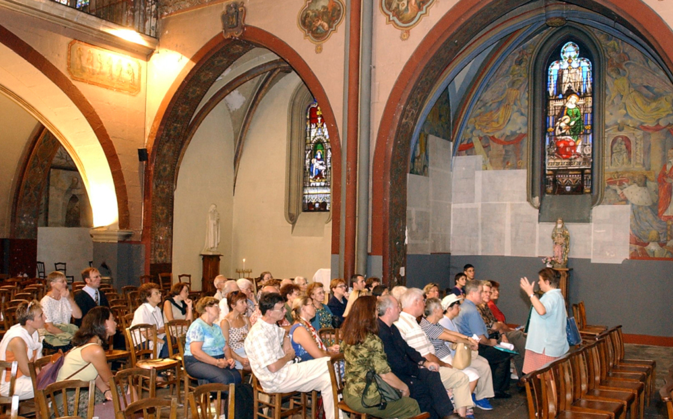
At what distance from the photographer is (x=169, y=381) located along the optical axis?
255 inches

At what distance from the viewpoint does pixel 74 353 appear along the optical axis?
4754 mm

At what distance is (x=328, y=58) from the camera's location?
1090 cm

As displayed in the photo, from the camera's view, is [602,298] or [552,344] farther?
[602,298]

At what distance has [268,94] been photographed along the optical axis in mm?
16516

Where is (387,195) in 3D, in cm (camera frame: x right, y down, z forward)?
(80, -22, 1023)

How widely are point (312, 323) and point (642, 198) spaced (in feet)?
24.0

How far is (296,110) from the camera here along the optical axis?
16.2 metres

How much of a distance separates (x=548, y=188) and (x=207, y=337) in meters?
9.02

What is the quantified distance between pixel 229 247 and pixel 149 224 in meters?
3.54

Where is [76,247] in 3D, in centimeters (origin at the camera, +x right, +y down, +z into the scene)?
(-742, 109, 1877)

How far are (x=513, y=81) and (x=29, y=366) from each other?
11060mm

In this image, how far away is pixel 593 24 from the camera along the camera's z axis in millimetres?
11844

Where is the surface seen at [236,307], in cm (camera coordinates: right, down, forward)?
(-97, 96, 639)

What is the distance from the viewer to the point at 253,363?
5230 mm

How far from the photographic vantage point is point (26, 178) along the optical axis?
1686 cm

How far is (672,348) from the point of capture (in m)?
11.3

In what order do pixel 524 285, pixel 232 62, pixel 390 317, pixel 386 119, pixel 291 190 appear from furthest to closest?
pixel 291 190 > pixel 232 62 > pixel 386 119 > pixel 524 285 > pixel 390 317

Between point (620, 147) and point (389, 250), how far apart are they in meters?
5.06

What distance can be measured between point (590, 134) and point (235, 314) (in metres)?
8.82

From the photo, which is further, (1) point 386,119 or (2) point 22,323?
(1) point 386,119

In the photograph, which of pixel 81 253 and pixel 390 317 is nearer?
pixel 390 317

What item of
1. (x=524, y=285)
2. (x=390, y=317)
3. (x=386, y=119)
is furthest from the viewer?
(x=386, y=119)
